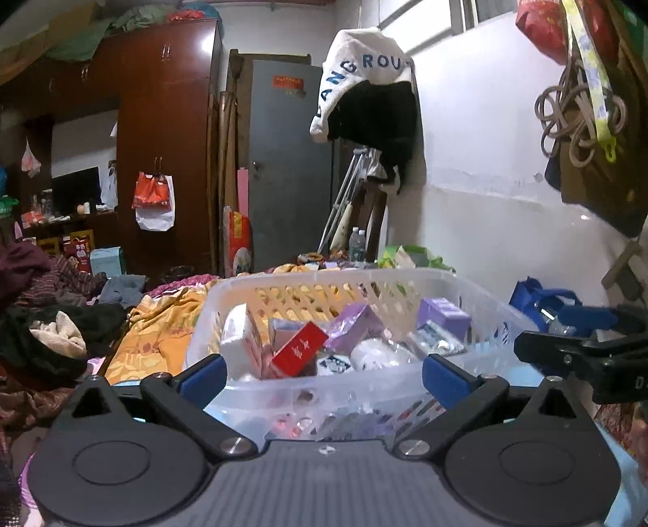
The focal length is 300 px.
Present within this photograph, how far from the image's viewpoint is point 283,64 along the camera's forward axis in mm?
2107

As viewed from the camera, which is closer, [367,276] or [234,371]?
[234,371]

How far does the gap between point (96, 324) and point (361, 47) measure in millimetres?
1583

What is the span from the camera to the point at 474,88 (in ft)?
2.66

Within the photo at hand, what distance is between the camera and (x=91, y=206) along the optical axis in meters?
2.01

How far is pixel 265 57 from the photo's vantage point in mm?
2171

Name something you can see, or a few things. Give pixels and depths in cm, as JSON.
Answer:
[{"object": "translucent white plastic basket", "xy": [324, 275], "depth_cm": 33.5}, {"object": "orange-yellow blanket", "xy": [162, 332], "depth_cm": 91.0}, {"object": "white roll", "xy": [374, 352], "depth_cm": 26.7}, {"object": "dark wardrobe", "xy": [162, 142], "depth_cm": 187.4}, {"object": "white-pink box", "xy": [241, 340], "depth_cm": 24.5}, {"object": "red box", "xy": [299, 348], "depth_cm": 25.0}]

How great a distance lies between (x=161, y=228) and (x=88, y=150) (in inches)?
53.57

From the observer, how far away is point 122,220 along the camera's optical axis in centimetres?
200.2

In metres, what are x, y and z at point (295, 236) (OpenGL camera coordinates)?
(-0.263, 0.480, -2.716)

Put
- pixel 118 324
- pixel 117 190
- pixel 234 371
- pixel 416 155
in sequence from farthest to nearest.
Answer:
1. pixel 117 190
2. pixel 416 155
3. pixel 118 324
4. pixel 234 371

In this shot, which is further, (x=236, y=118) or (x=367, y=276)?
(x=236, y=118)

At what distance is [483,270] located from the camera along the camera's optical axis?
0.94m

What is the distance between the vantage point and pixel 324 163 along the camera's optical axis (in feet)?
8.47

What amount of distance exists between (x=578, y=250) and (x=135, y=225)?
2.65 metres

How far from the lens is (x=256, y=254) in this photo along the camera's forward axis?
105.32 inches

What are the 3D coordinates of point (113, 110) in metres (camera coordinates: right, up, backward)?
(-1.982, 1.684, -1.946)

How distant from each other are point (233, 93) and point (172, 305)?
2.23 meters
